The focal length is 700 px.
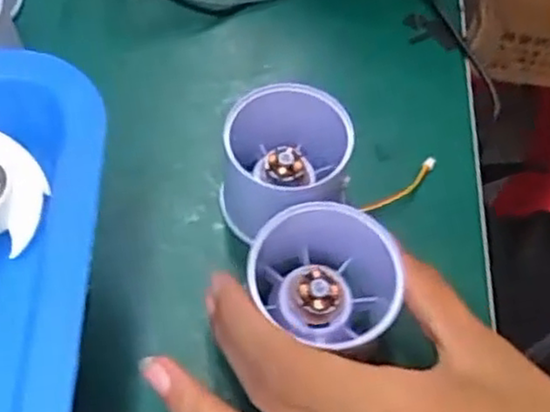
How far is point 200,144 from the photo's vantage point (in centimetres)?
33.7

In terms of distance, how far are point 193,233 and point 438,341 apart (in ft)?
0.39

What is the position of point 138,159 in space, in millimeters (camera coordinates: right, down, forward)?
(-68, -22, 333)

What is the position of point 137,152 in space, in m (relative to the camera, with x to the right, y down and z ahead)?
(-0.068, -0.026, 0.335)

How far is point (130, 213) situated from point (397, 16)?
18.4 cm

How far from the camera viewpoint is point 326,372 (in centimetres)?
22.1

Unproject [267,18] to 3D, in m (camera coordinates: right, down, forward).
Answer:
(-0.006, -0.103, 0.383)

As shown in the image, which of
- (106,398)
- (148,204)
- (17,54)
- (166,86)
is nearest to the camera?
(17,54)

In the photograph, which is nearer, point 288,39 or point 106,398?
point 106,398

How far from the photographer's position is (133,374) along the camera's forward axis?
0.28 metres

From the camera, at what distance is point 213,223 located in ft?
1.03

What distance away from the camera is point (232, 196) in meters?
0.32

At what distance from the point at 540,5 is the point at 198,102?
403 mm

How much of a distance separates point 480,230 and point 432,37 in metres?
0.11

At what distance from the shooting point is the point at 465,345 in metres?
0.24

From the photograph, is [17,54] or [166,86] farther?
[166,86]

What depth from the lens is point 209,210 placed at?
0.32 metres

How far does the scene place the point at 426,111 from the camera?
0.35 meters

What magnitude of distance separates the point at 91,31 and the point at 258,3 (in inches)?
3.65

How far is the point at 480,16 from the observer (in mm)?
648

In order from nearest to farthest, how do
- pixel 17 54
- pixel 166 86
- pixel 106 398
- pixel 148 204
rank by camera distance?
pixel 17 54 < pixel 106 398 < pixel 148 204 < pixel 166 86

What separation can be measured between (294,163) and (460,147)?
0.298ft

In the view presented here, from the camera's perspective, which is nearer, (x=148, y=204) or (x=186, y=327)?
(x=186, y=327)
